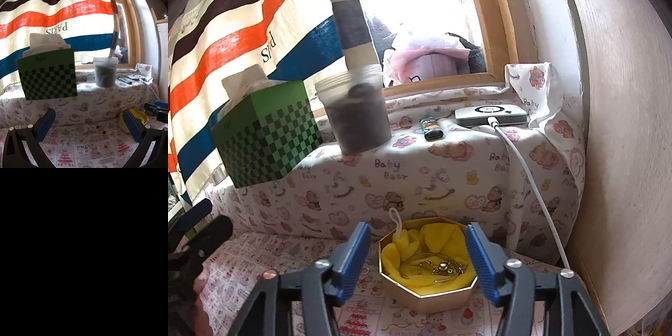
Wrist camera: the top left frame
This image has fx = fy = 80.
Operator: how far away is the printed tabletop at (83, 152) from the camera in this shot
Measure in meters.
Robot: 0.169 m
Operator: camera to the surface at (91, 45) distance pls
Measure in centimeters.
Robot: 26.6 cm
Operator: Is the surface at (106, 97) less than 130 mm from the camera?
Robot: no
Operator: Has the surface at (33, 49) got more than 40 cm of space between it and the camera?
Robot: no
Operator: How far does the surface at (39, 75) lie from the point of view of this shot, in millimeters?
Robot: 188 mm
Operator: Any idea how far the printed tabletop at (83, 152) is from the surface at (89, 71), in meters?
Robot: 0.312 m
